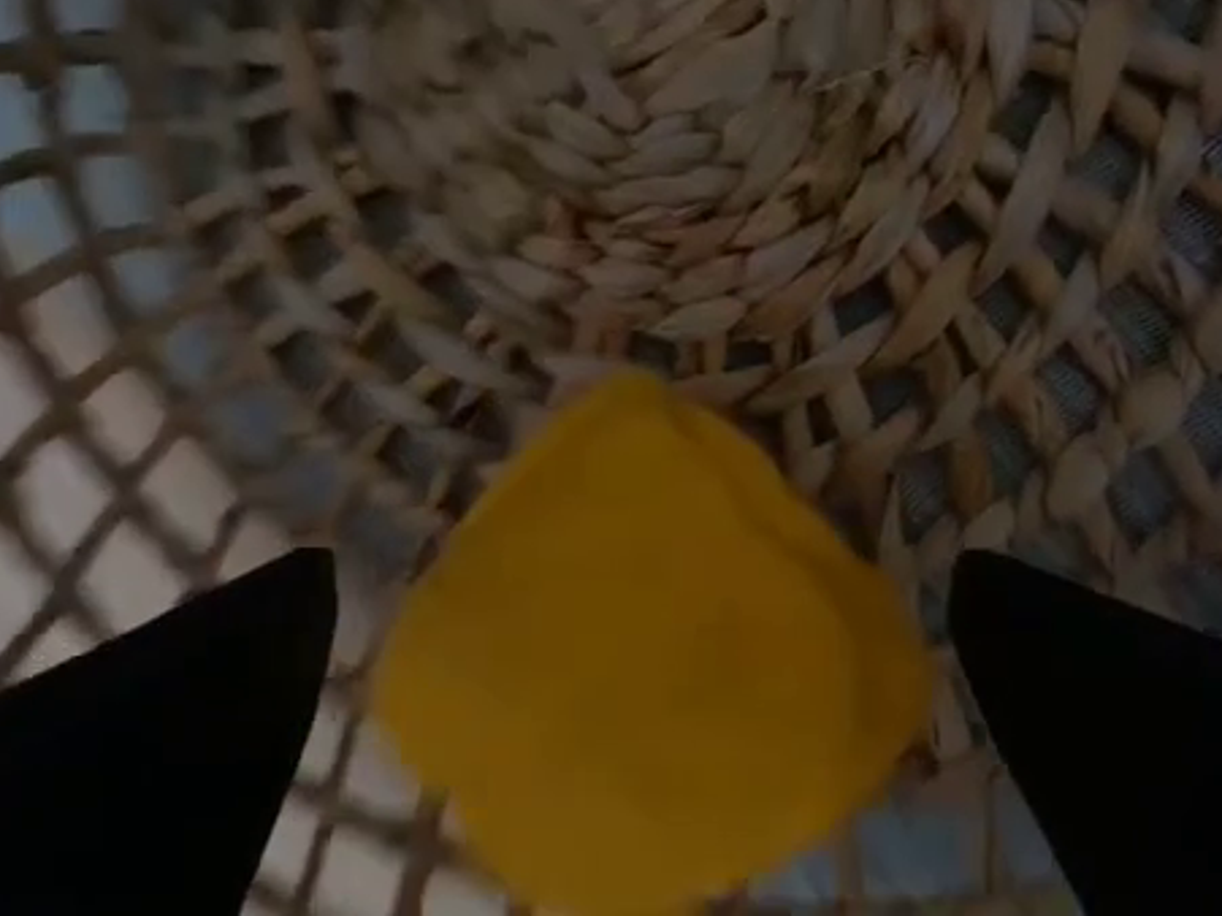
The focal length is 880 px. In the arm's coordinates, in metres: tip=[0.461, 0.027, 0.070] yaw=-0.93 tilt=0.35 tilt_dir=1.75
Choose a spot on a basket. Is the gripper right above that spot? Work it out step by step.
Basket: pixel (199, 220)
Spot straight below the gripper: (682, 559)
Error right in the image ≈ -0.120 m
Error up in the image ≈ 0.050 m
Image right, in the arm's axes = (cos(yaw), sin(yaw)) = (cos(-0.93), sin(-0.93)) = (0.598, -0.802)
Image up, in the arm's axes = (-sin(yaw), cos(yaw)) = (0.802, 0.598)
Move = error right × image right + error up × image up = -0.120 × (0.598, -0.802) + 0.050 × (0.802, 0.598) = (-0.032, 0.126) m
Goal = tip + move = (0.461, 0.027) + (-0.032, 0.126) = (0.429, 0.153) m
Length of the move = √((-0.032)² + 0.126²) = 0.130 m
Lined up (within 0.02 m)? 0.130 ≥ 0.02, so no
